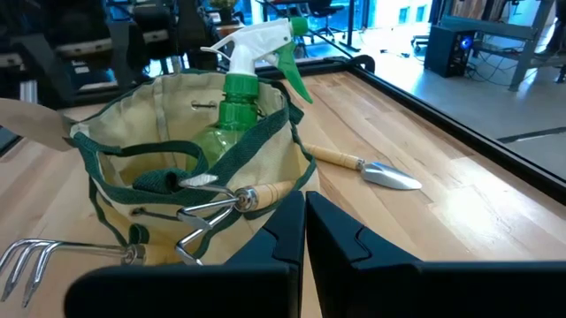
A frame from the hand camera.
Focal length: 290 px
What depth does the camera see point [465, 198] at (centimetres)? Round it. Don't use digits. Thirty-three centimetres
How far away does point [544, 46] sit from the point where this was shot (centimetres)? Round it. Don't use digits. Two hundred seventy-two centimetres
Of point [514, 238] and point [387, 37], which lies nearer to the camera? Point [514, 238]
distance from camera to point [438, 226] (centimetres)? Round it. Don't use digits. Thirty centimetres
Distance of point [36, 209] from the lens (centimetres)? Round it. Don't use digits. Thirty-seven centimetres
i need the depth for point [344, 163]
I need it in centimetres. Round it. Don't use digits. Forty centimetres
